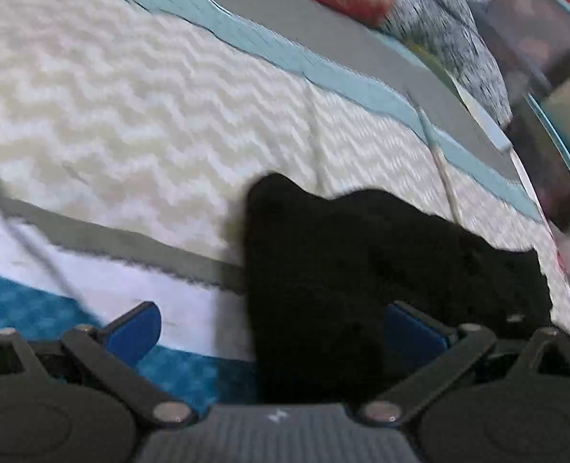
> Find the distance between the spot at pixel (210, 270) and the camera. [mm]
~201 millimeters
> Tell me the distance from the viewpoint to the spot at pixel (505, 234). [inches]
~18.7 inches
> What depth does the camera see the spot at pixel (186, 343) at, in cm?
~17.3 centimeters
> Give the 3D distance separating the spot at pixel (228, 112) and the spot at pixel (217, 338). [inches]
~7.2 inches
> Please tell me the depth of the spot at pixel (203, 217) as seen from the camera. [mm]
~217 millimeters
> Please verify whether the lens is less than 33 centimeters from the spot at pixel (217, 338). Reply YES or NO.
YES
